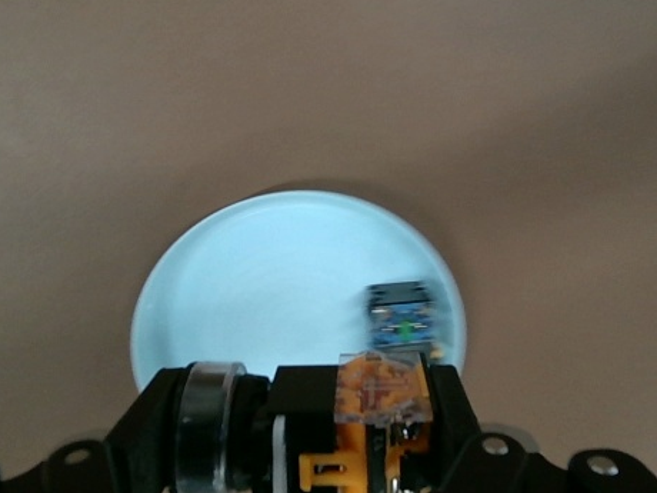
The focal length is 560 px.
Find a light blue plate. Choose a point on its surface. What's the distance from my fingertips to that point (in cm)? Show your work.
Where the fingertips would meet: pixel (308, 388), depth ≈ 16.4 cm
Light blue plate: pixel (260, 287), depth ≈ 31.6 cm
Forward = object depth − fingertip depth = 31.6 − 16.4 = 15.2 cm
Right of the fingertips ≈ -3.7 cm
Down from the fingertips ≈ 0.0 cm
Distance = √(forward² + right² + down²) = √(15.2² + (-3.7)² + 0.0²) = 15.6 cm
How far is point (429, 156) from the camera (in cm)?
31.2
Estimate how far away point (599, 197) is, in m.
0.326
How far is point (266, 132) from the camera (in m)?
0.302
